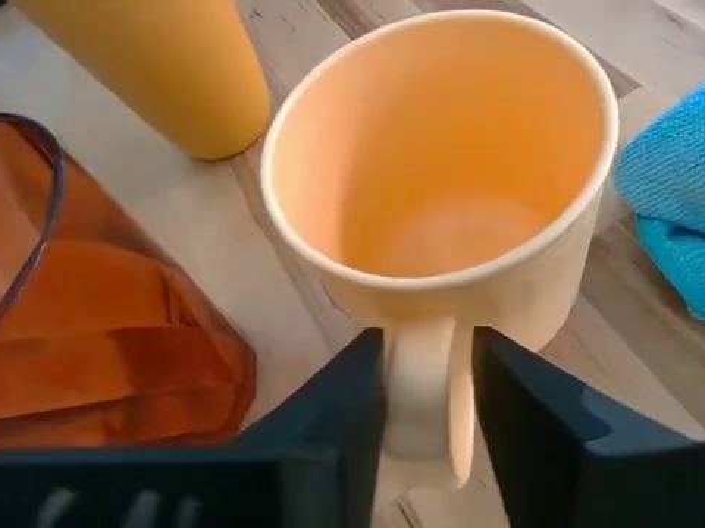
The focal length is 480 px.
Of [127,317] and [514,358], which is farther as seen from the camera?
[127,317]

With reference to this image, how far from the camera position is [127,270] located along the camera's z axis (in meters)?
0.127

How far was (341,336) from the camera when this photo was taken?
7.91 inches

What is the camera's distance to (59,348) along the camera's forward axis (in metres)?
0.109

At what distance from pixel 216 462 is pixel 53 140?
0.112m

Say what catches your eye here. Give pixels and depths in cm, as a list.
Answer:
- red cup (43, 323): 10.3 cm

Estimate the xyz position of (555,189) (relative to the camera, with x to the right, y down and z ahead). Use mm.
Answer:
(62, -23, 140)

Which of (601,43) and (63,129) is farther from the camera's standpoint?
(63,129)

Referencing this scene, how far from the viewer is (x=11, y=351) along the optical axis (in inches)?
3.88

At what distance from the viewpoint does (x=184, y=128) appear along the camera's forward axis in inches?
9.69

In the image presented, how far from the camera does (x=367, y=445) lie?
0.240 ft

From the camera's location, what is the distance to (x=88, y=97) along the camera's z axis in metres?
0.364

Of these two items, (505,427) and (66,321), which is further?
(66,321)

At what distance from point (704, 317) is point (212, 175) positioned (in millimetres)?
245

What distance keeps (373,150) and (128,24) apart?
0.116 metres

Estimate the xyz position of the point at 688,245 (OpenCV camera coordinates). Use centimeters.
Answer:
(11.5, -0.6, 15.4)

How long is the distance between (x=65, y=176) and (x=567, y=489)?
117 mm

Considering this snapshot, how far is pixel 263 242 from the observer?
0.240 m
